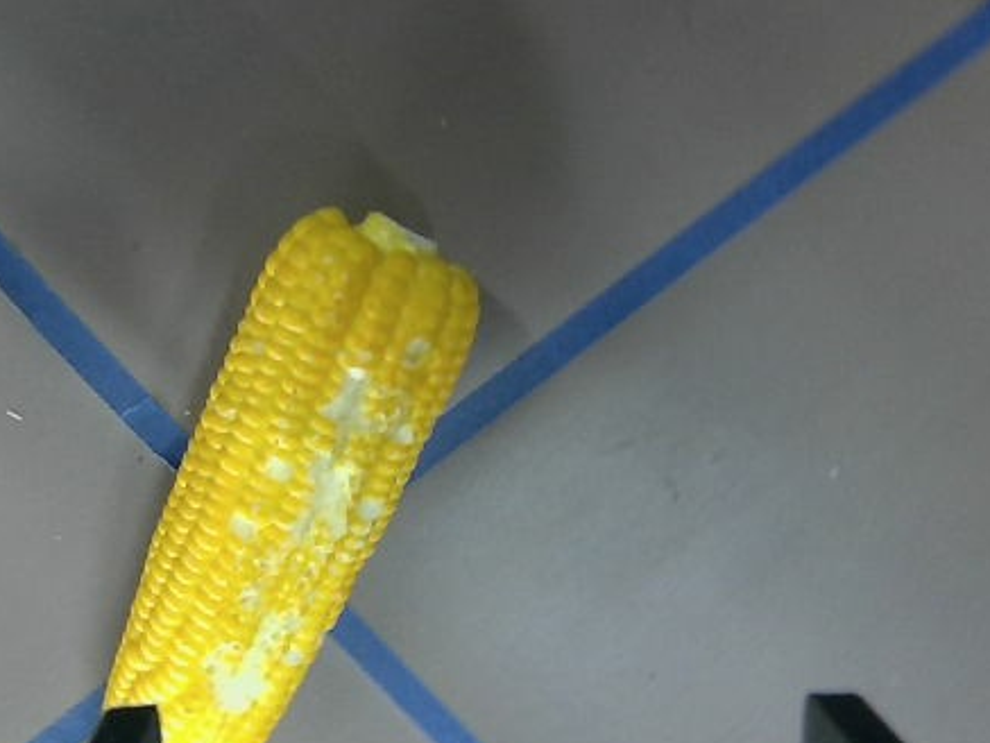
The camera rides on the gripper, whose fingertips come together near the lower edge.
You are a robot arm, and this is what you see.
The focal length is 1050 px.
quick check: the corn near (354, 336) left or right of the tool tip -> I'd say left.
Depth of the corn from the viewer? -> Maybe 22.7 centimetres.
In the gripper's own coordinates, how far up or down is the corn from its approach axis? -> Shift 5.2 centimetres up to line up.
